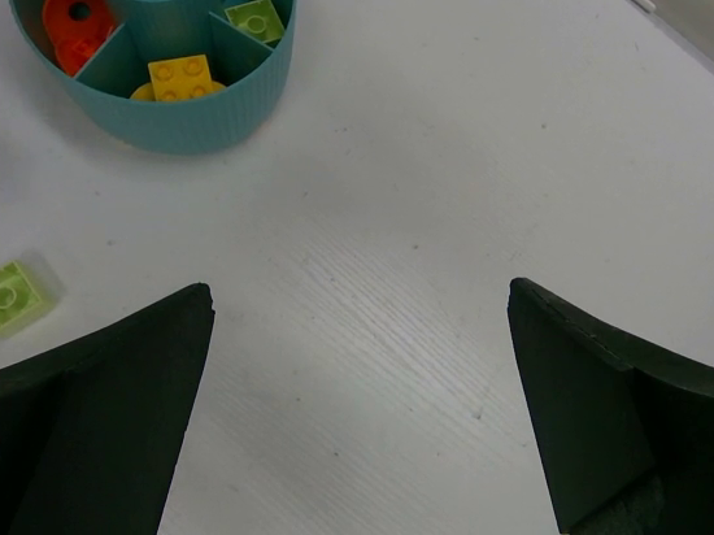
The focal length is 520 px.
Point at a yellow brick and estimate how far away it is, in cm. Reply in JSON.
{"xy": [181, 79], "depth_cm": 28.4}
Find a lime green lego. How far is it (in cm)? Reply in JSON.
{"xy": [4, 300], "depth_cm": 29.0}
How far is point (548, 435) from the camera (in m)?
0.116
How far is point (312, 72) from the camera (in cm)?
39.0
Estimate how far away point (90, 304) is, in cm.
31.8
